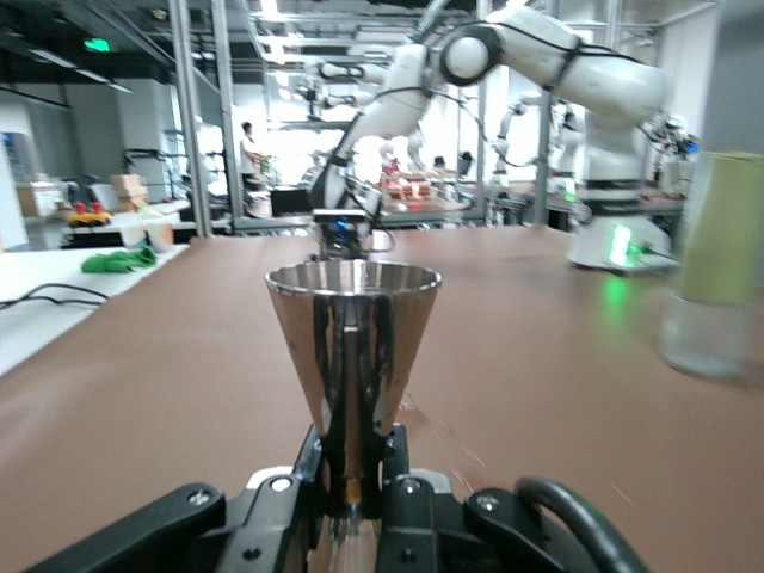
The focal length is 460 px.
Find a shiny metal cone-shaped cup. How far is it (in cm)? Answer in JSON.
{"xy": [351, 315], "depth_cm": 10.0}
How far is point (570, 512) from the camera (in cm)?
10.0
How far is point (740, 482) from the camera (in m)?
0.337
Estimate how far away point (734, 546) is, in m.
0.284
